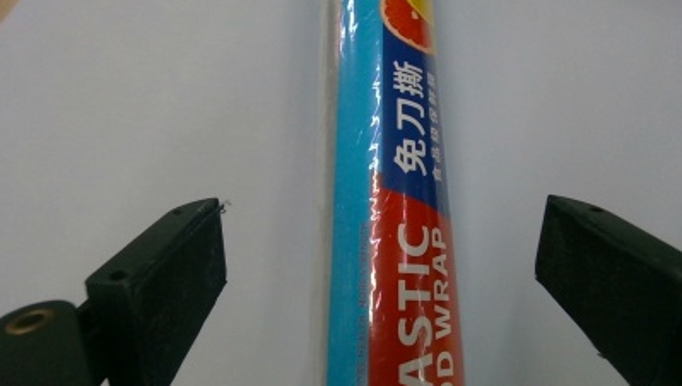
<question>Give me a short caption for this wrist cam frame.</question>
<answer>A colorful package of plastic food wrap lies on a pale surface between two dark gripper fingers.</answer>
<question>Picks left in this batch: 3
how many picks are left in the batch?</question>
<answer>There are 3 picks left in this batch.</answer>
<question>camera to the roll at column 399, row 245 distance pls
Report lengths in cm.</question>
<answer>That's 13.0 cm.</answer>
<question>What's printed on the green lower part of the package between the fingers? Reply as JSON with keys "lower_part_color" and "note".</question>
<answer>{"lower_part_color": "red", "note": "The lower part is red, not green, and has white lettering on it."}</answer>
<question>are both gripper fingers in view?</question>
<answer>Yes, one on each side.</answer>
